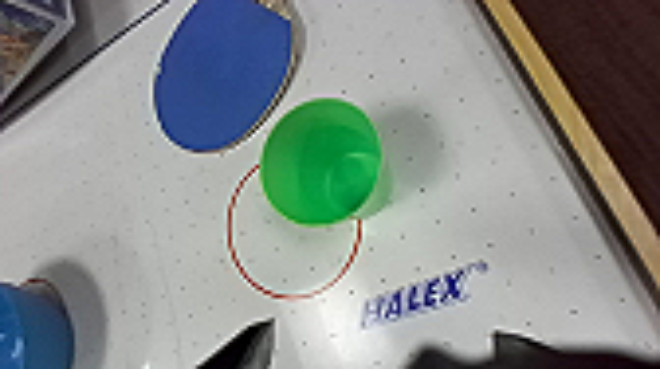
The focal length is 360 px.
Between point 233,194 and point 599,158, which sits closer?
point 599,158

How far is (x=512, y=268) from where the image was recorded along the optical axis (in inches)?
7.74

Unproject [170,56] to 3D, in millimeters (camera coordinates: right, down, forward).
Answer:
(-142, -116, 321)

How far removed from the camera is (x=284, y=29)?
272 millimetres

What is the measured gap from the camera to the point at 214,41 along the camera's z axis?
30.2 cm

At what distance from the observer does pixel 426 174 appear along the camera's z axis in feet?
0.729

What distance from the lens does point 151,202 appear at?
0.321 metres

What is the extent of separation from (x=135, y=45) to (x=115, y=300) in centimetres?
24.9

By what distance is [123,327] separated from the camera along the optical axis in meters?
0.315

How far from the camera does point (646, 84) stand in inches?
29.89

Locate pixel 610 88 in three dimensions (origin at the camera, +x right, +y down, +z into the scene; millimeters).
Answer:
(628, -216, 784)

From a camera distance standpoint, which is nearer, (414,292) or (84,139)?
(414,292)

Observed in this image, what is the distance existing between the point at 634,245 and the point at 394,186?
12.3 cm

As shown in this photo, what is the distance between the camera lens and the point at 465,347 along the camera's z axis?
19.9 centimetres

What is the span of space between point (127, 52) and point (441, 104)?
1.040 feet

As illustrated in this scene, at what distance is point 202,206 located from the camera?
296 millimetres

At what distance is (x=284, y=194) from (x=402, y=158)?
82mm

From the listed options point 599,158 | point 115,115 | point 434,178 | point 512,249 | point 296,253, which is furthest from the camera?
point 115,115

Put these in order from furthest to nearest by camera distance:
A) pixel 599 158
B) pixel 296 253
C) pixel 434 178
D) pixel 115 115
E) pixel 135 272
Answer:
pixel 115 115 > pixel 135 272 > pixel 296 253 > pixel 434 178 > pixel 599 158

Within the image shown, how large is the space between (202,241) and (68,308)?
17.9 cm

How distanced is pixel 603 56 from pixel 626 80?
7.3 centimetres

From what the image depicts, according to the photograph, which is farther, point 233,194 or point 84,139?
point 84,139

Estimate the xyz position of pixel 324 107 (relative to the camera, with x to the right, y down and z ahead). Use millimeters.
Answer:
(-2, -40, 183)
